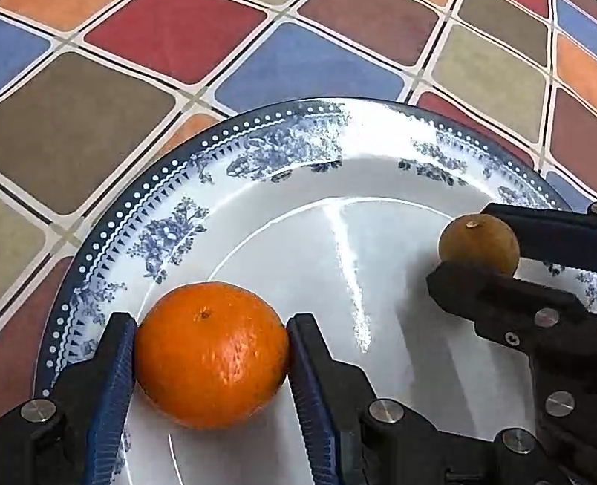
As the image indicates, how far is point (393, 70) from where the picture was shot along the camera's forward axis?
209mm

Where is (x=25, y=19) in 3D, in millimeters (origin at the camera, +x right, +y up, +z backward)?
(-136, 115, -183)

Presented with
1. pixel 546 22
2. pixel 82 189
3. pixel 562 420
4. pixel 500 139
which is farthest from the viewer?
pixel 546 22

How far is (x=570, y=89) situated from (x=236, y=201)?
0.232 metres

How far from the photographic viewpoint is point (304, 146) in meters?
0.164

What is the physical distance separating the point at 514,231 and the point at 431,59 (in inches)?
4.52

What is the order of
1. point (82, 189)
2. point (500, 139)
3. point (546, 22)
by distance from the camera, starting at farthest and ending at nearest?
point (546, 22), point (500, 139), point (82, 189)

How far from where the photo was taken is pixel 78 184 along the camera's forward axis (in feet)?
0.496

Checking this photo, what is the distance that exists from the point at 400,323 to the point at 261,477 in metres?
0.067

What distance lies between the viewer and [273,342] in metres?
0.110

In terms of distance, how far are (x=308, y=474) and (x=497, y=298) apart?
0.075m

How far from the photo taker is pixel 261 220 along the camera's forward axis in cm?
15.2

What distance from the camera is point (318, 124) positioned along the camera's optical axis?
0.167 meters

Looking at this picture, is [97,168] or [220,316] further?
[97,168]

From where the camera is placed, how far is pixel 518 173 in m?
0.177

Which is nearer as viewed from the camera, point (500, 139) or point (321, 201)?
point (321, 201)

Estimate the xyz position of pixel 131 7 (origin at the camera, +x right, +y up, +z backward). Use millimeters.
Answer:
(-81, 119, -197)

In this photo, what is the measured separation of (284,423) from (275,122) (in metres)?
0.103

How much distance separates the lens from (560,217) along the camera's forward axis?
0.134m

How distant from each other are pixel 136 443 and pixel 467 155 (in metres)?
0.159

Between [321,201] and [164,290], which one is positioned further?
[321,201]

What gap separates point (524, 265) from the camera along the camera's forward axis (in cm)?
16.7

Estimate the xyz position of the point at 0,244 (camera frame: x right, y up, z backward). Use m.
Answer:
(-0.103, -0.002, -0.135)
